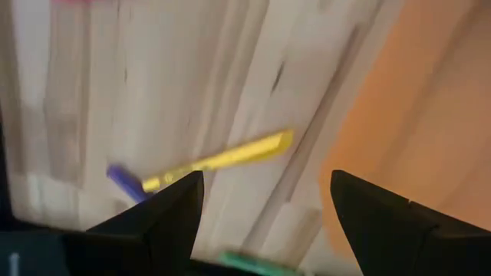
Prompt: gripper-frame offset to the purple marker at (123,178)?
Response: left by 11.9 cm; down by 4.9 cm; forward by 9.4 cm

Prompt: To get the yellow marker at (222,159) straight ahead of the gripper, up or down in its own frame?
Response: down

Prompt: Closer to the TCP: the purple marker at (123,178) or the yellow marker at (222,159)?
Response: yellow marker

